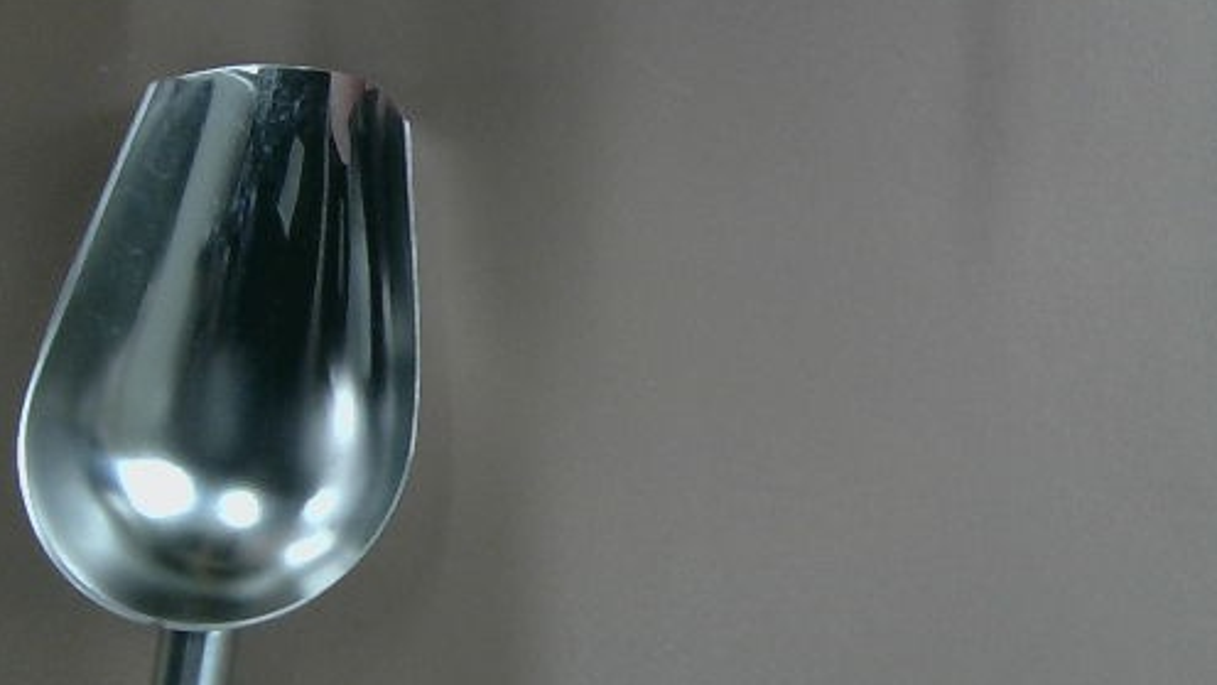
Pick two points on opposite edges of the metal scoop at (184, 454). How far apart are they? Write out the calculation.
Physical size ≈ 9.6 cm
Endpoints: (26, 404), (386, 518)
Size in pixels = √((386 - 26)² + (518 - 404)²) = 378 px
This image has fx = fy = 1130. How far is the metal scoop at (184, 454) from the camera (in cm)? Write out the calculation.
Depth = focal length × physical size / size in pixels = 1130 × 9.6 / 378 = 28.7 cm
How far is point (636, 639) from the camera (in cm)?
33.3
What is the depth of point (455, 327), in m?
0.328
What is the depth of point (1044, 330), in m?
0.333
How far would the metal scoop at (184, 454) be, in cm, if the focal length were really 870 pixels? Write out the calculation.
Depth = focal length × physical size / size in pixels = 870 × 9.6 / 378 = 22.1 cm
